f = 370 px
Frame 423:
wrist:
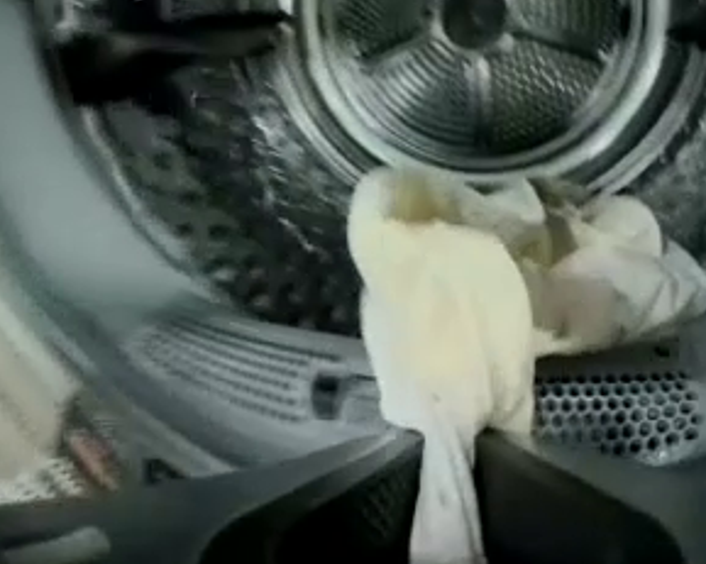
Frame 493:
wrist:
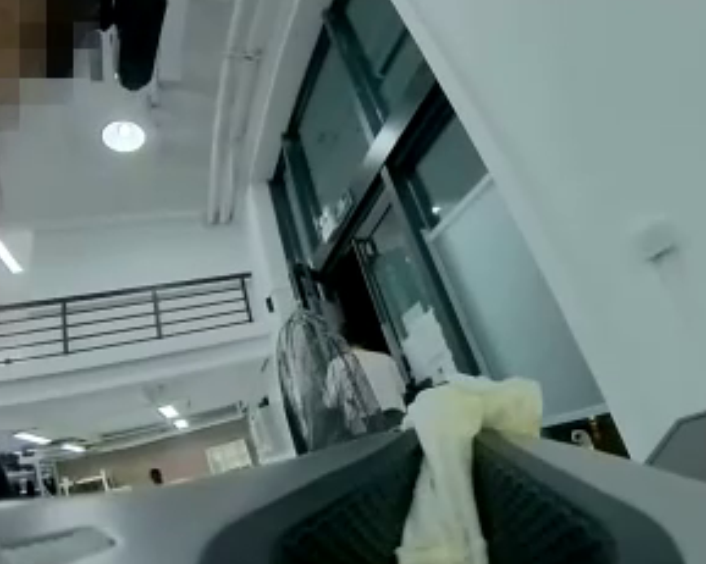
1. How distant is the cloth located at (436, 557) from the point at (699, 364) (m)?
1.033
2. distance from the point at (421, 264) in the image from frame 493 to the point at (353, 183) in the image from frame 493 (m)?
0.993
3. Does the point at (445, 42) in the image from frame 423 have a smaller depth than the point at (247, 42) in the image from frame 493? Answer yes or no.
yes
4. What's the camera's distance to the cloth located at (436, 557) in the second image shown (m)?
0.093
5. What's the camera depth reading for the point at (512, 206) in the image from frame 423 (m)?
0.159
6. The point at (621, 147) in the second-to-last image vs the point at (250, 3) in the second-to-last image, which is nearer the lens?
point at (621, 147) in the second-to-last image
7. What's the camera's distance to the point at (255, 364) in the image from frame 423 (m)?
0.213
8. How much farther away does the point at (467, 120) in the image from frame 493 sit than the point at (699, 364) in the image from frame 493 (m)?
0.626
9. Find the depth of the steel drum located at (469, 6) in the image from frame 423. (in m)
0.379
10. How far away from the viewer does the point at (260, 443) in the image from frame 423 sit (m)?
0.207
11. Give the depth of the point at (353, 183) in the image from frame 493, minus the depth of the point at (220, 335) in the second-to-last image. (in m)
2.582
